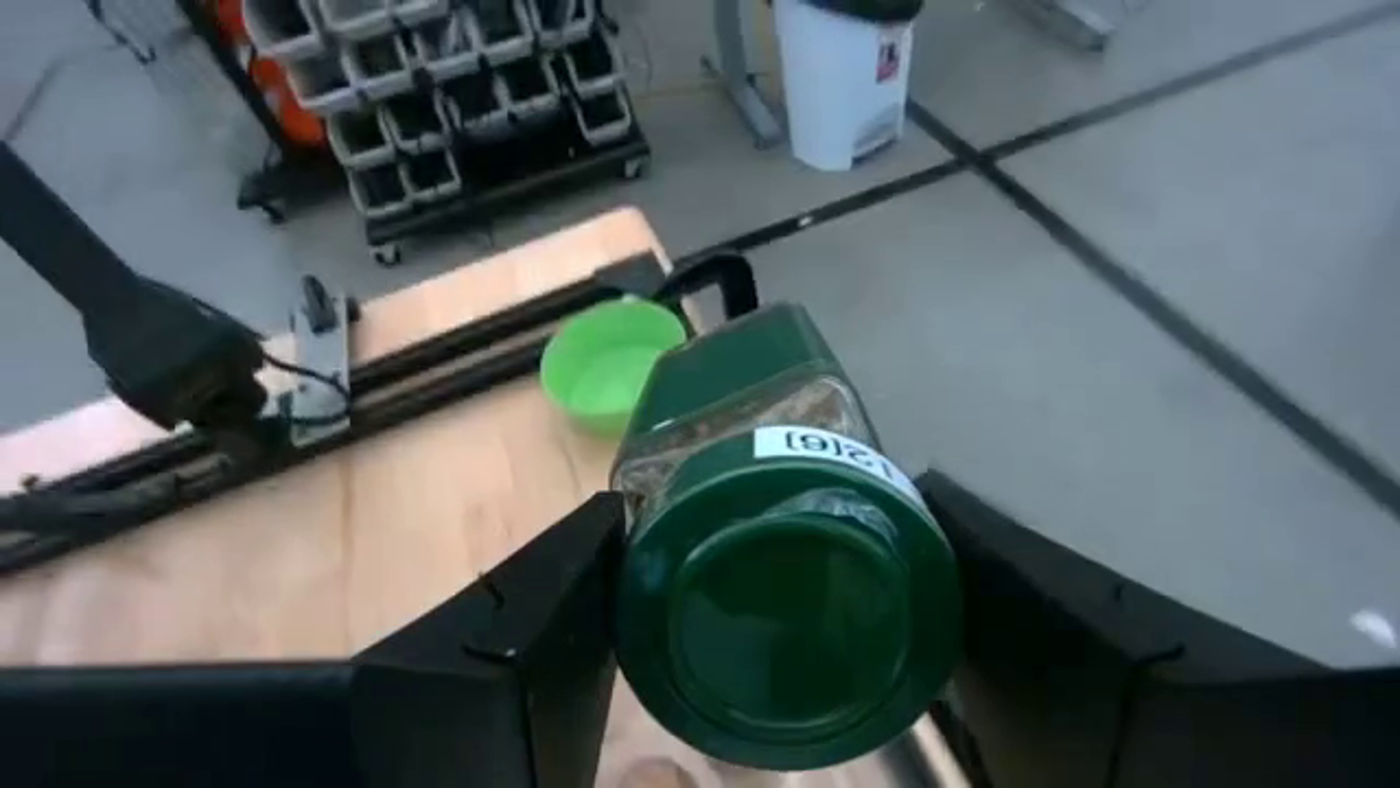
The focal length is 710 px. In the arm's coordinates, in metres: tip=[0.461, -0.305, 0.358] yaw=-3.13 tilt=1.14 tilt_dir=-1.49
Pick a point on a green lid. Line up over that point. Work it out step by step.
Green lid: pixel (790, 622)
Spot straight below the gripper: (771, 518)
Offset right in the image ≈ 0.002 m
Offset up in the image ≈ -0.023 m
Image right, in the arm's axes = (cos(yaw), sin(yaw)) = (cos(-3.13), sin(-3.13)) = (-1.000, -0.012)
Image up, in the arm's axes = (-sin(yaw), cos(yaw)) = (0.012, -1.000)
Move = offset right · image right + offset up · image up = 0.002 · (-1.000, -0.012) + (-0.023) · (0.012, -1.000) = (-0.002, 0.023) m
New position = tip + move = (0.461, -0.305) + (-0.002, 0.023) = (0.459, -0.282) m
Length of the move = √((-0.002)² + 0.023²) = 0.023 m
Already lined up (within 0.02 m)? 0.023 ≥ 0.02, so no
